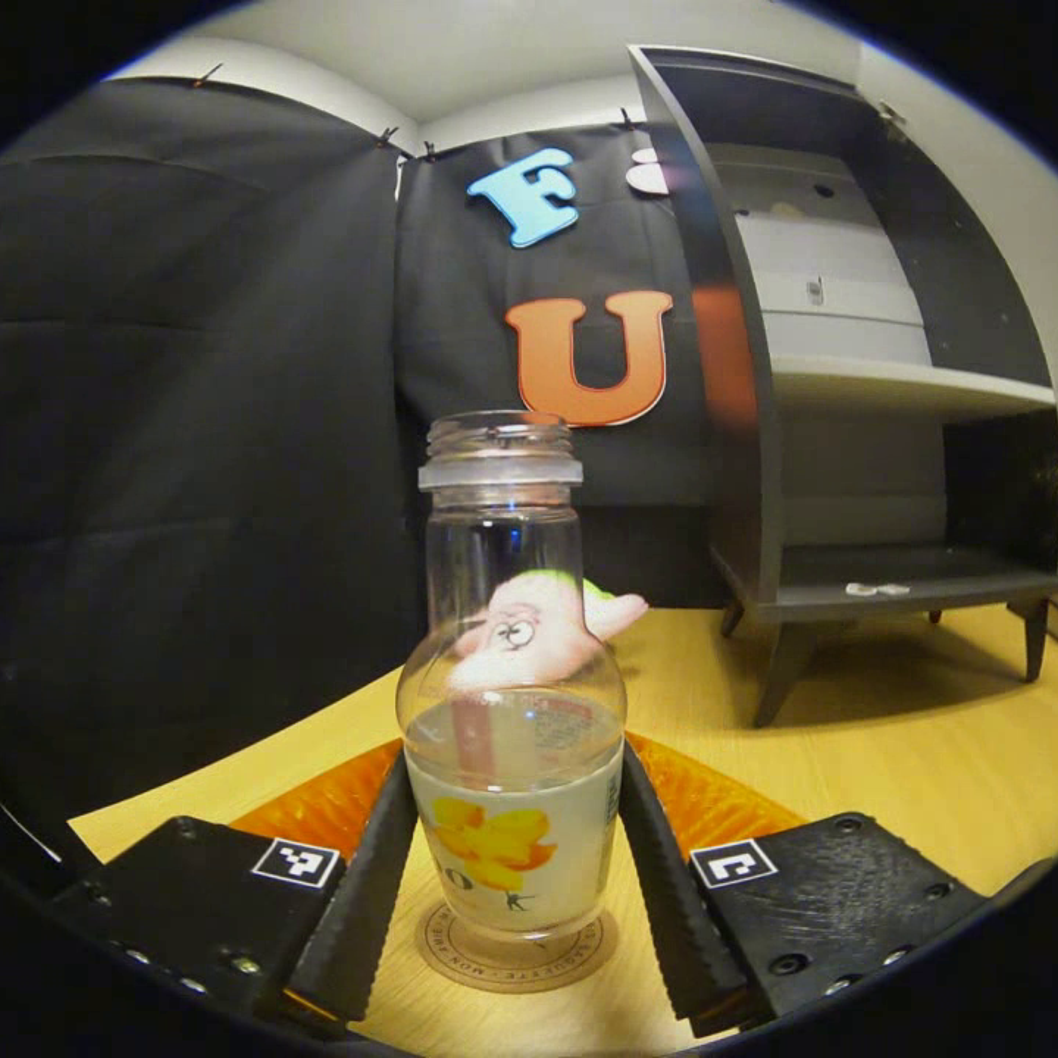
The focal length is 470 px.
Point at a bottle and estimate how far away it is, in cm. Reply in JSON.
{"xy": [512, 692], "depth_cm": 9.9}
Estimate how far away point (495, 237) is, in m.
0.79
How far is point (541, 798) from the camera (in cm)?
9.2
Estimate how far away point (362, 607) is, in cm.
79.5
